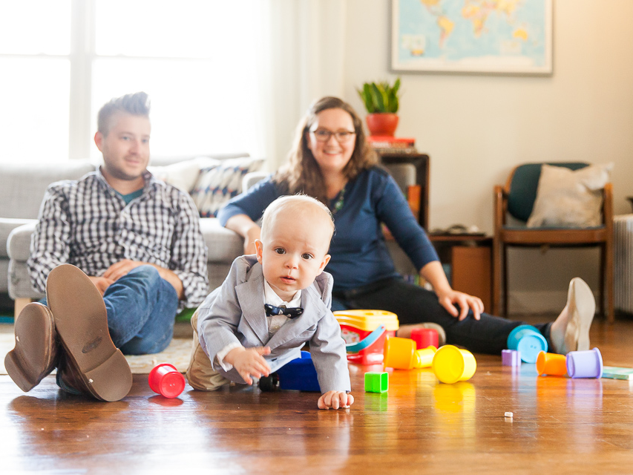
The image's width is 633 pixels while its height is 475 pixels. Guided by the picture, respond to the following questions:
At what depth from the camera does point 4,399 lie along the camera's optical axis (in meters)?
1.17

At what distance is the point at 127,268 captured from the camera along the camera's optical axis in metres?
1.68

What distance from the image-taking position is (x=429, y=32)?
3562mm

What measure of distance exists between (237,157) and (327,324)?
2244mm

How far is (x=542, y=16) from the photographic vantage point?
359 centimetres

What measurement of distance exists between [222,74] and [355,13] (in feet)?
2.81

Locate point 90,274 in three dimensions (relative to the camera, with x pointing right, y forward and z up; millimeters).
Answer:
(-646, 1759, -105)

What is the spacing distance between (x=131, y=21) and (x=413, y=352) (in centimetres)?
294

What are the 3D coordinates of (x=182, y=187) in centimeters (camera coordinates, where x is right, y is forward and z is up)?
(-63, 287, 23)

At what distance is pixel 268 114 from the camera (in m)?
3.52

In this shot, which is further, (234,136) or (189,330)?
(234,136)

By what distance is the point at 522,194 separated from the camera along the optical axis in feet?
11.4

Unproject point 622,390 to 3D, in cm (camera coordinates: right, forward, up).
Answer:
(67, 134, -34)

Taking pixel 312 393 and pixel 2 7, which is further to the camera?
pixel 2 7

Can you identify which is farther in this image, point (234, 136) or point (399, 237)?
point (234, 136)

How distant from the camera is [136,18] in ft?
12.0

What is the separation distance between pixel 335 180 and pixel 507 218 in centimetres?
185

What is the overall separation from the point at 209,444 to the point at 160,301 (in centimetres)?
78

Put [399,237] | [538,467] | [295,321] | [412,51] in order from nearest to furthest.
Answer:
1. [538,467]
2. [295,321]
3. [399,237]
4. [412,51]

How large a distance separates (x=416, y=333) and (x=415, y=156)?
154cm

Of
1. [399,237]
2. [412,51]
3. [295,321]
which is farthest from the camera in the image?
[412,51]

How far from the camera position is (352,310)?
1.82 meters

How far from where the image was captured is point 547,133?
12.0 ft
